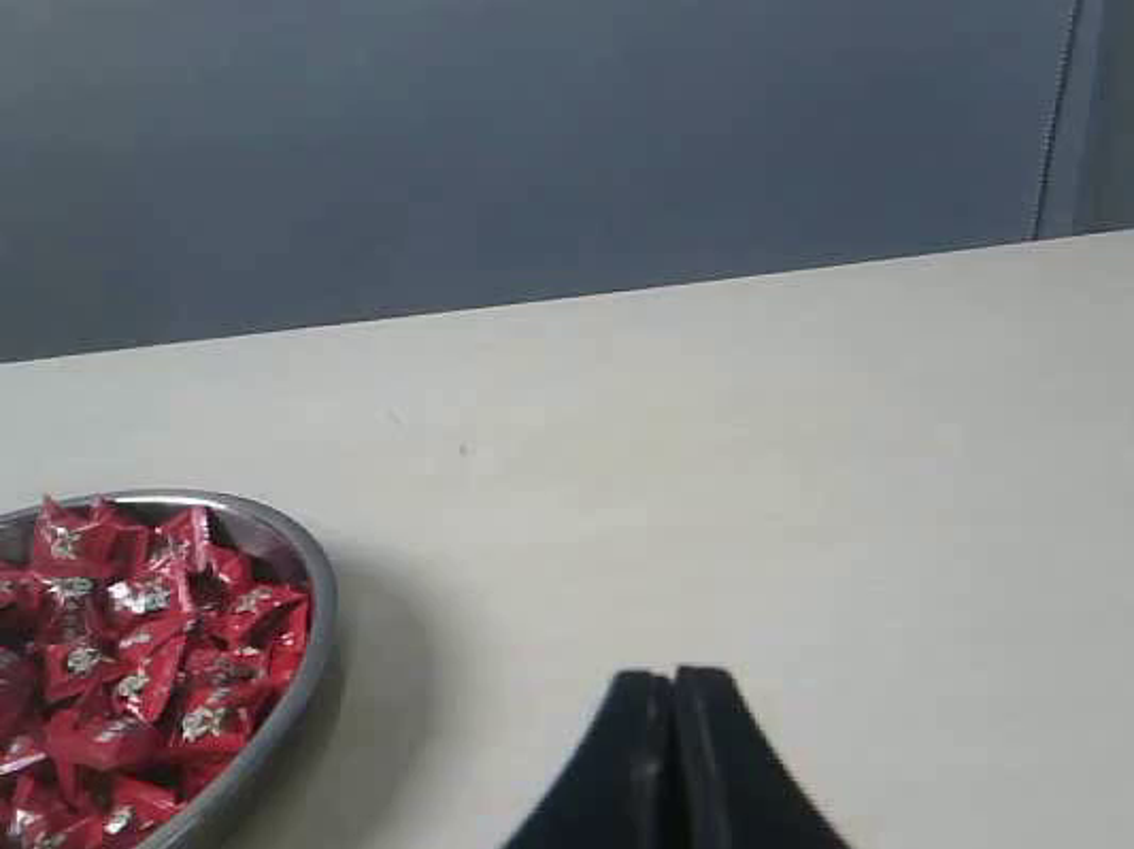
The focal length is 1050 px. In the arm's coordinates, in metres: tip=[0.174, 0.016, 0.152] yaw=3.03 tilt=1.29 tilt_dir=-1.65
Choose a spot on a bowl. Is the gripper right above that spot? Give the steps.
Bowl: pixel (301, 679)
Spot straight below the gripper: below the image
Offset right in the image ≈ -0.137 m
Offset up in the image ≈ 0.157 m
Image right, in the arm's axes = (cos(yaw), sin(yaw)) = (cos(3.03), sin(3.03)) = (-0.994, 0.111)
Image up, in the arm's axes = (-sin(yaw), cos(yaw)) = (-0.111, -0.994)
Move = offset right × image right + offset up × image up = -0.137 × (-0.994, 0.111) + 0.157 × (-0.111, -0.994) = (0.119, -0.171) m
New position = tip + move = (0.174, 0.016) + (0.119, -0.171) = (0.293, -0.155) m
Distance to move = √(0.119² + (-0.171)²) = 0.208 m
Lined up (within 0.02 m)? 0.208 ≥ 0.02, so no
